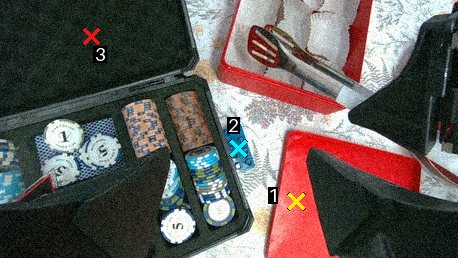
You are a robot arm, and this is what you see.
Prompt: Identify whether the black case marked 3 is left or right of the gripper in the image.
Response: Left, judging by the image.

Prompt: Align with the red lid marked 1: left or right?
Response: Right for the red lid marked 1.

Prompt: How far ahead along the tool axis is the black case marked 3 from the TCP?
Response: 0.166 m or so.

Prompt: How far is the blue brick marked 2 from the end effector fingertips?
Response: Approximately 0.197 m.

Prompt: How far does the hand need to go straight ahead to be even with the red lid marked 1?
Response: 0.066 m ahead.

